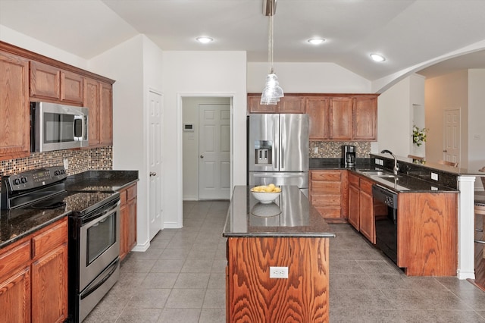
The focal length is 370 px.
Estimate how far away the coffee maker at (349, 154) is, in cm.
616.0
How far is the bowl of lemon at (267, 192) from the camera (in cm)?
299.8
